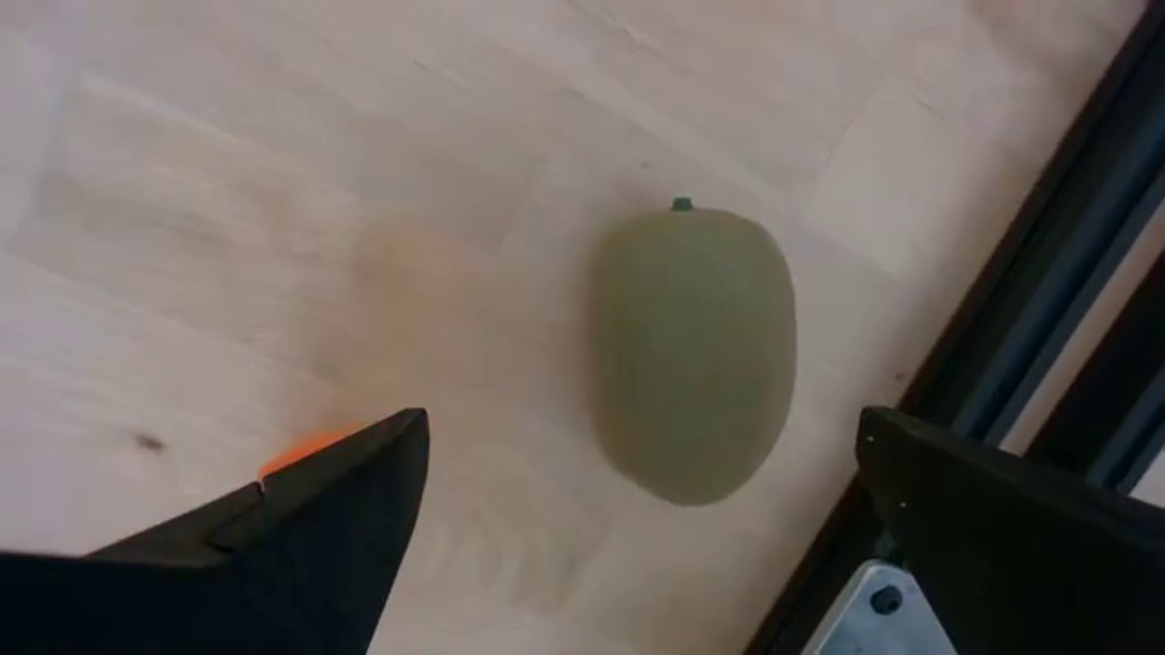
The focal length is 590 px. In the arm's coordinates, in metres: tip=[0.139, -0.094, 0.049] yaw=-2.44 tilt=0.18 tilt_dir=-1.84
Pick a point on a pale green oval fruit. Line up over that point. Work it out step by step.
Pale green oval fruit: at (694, 321)
Going straight down, the gripper lands at: (605, 367)
Gap right in the image ≈ 0.020 m
Gap up in the image ≈ 0.013 m
Image right, in the arm's axes = (cos(yaw), sin(yaw)) = (cos(-2.44), sin(-2.44)) = (-0.764, -0.645)
Image up, in the arm's axes = (-sin(yaw), cos(yaw)) = (0.645, -0.764)
Move = gap right · image right + gap up · image up = 0.020 · (-0.764, -0.645) + 0.013 · (0.645, -0.764) = (-0.007, -0.023) m
Target = tip + move = (0.139, -0.094) + (-0.007, -0.023) = (0.132, -0.117) m
Length of the move = √((-0.007)² + (-0.023)²) = 0.024 m
Lined up before moving (within 0.02 m)? 0.024 ≥ 0.02, so no
